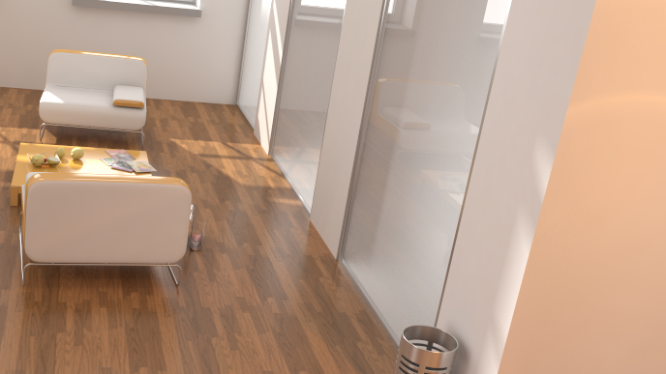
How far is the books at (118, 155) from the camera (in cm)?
679.0
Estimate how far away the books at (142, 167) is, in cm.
654.7
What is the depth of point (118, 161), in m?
6.628
